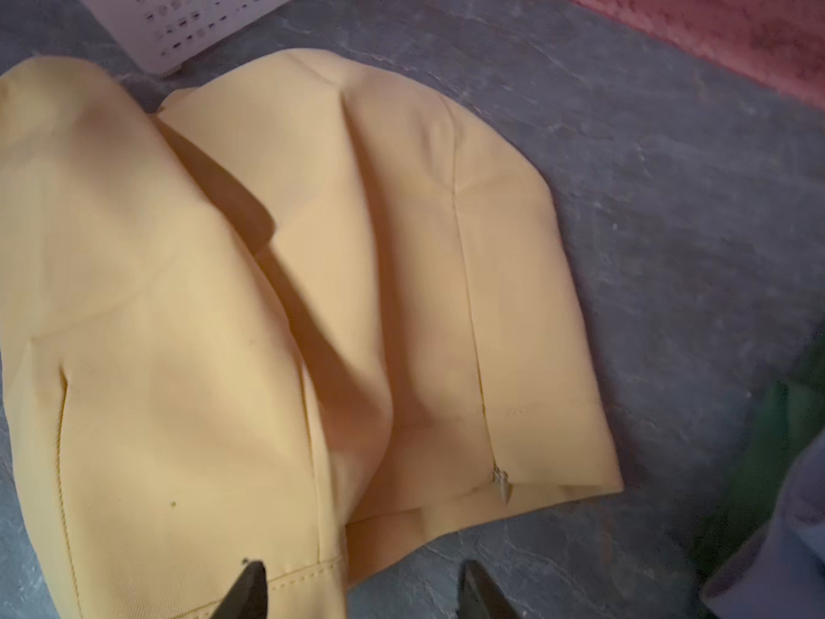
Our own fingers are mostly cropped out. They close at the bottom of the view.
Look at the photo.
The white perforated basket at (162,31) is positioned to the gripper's left.
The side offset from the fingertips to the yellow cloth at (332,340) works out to 1.2 centimeters to the left.
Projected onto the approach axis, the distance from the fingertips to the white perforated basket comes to 30.4 centimeters.
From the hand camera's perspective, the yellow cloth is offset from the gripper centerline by 1.4 centimeters up.
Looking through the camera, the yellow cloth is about 17.9 centimeters away.
